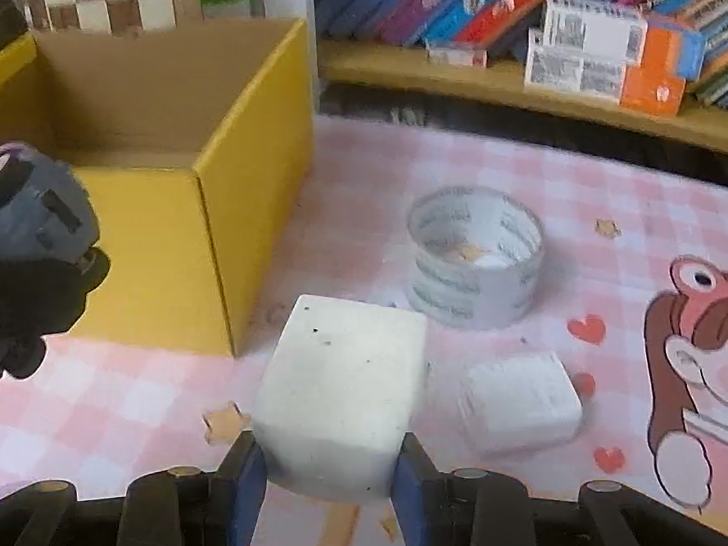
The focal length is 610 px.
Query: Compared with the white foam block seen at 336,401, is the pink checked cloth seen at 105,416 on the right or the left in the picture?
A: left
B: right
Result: A
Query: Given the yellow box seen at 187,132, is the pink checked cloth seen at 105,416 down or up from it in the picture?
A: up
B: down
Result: B
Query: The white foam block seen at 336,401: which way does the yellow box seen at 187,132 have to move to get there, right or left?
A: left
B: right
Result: B
